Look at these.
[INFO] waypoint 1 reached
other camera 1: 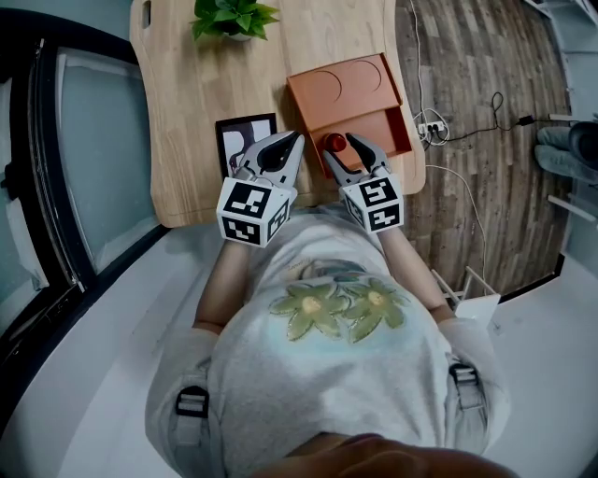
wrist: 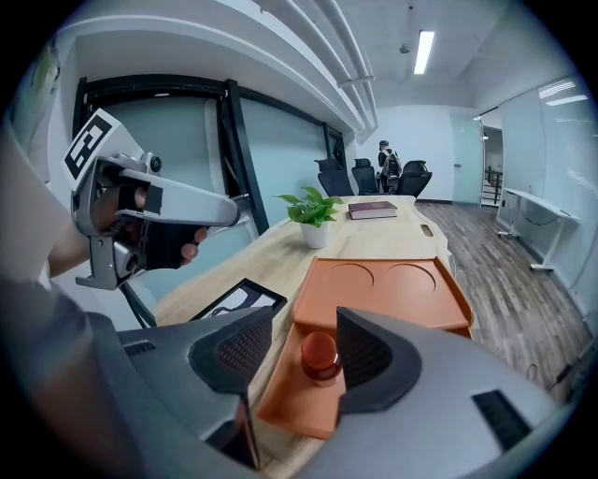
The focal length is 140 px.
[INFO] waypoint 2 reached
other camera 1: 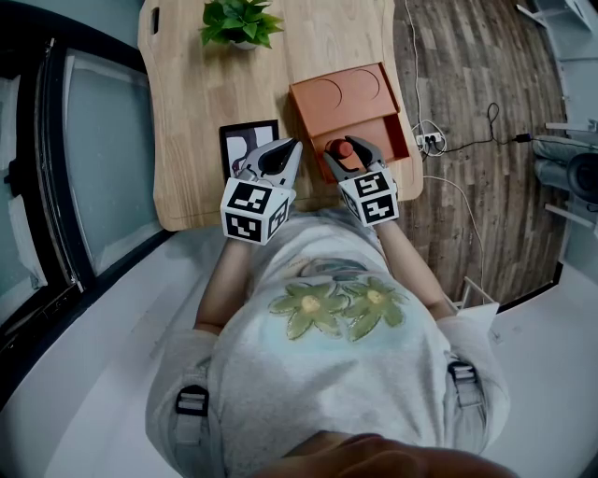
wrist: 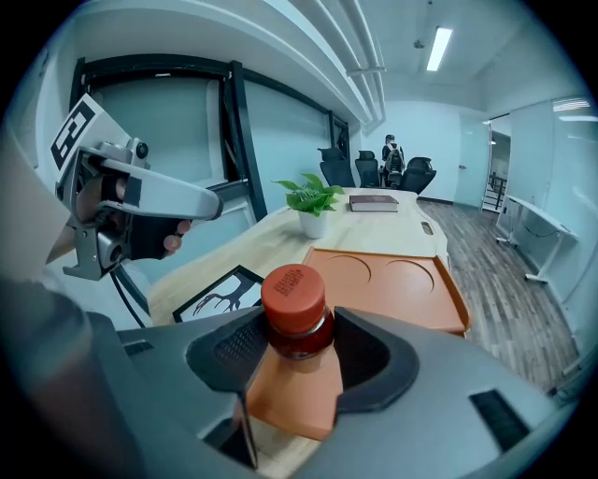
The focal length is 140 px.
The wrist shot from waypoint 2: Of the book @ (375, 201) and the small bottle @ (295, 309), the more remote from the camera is the book.
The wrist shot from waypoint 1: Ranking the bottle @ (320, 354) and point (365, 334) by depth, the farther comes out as the bottle @ (320, 354).
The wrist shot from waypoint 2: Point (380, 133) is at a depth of 284.4 centimeters.
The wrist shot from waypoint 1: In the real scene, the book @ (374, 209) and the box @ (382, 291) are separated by 53.7 centimeters, point to point.
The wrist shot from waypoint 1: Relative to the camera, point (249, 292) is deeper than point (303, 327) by 14.9 centimeters.
